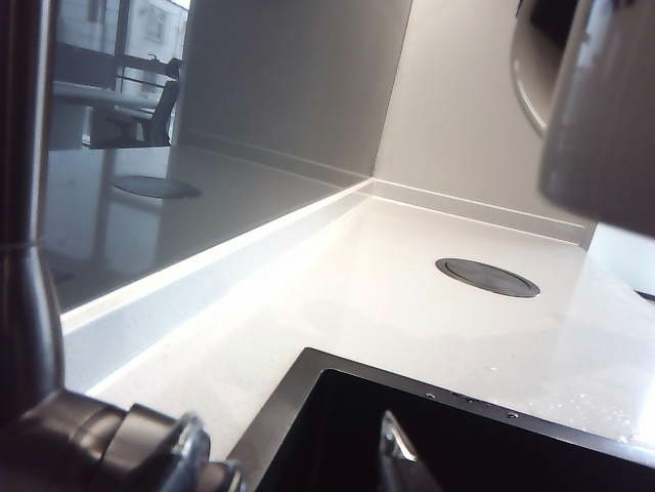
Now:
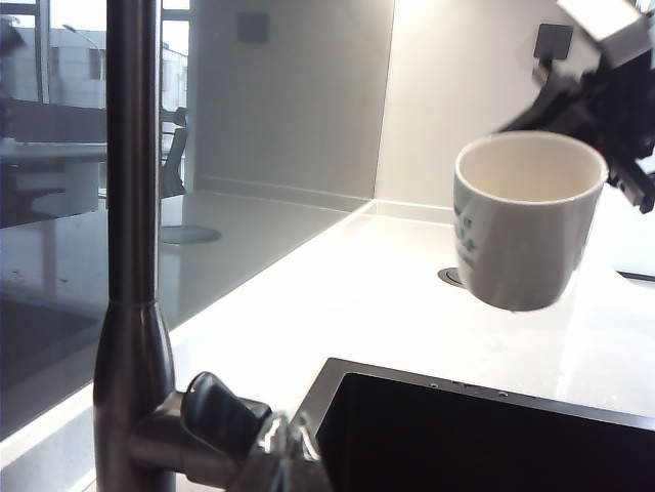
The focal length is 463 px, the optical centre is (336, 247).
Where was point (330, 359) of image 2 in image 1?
[307, 349]
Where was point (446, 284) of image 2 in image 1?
[444, 275]
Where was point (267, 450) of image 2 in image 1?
on the gripper
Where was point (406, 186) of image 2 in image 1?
[408, 168]
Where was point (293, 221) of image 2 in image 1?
[281, 186]
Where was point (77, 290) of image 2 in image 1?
out of view
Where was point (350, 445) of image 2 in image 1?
[319, 455]
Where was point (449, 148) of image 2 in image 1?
[458, 132]
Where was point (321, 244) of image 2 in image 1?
[310, 217]
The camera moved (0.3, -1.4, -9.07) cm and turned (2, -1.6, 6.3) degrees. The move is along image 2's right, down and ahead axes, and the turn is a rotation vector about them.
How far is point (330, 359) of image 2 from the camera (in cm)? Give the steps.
Match in image 1: (307, 349)
Lens distortion: small
With the camera's turn undone = (307, 349) rotated by (-2, 1.6, -6.3) degrees = (332, 368)
Shift in y = 368 - 359 = 9 px, too small to triangulate
Depth by eye ≈ 50.2 cm
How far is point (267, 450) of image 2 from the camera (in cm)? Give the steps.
Match in image 1: it moves with the camera, so can't triangulate
Depth by eye ≈ 8.3 cm
